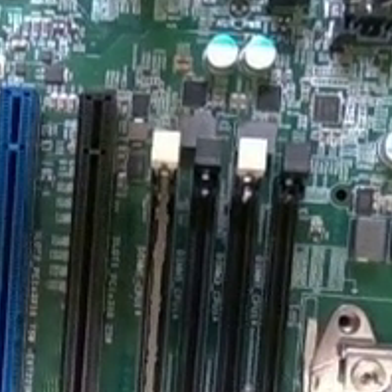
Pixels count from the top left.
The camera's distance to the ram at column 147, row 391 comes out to 19.8 centimetres.
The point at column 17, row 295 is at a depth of 19.6 centimetres.
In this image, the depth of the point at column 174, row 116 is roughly 20.6 centimetres.
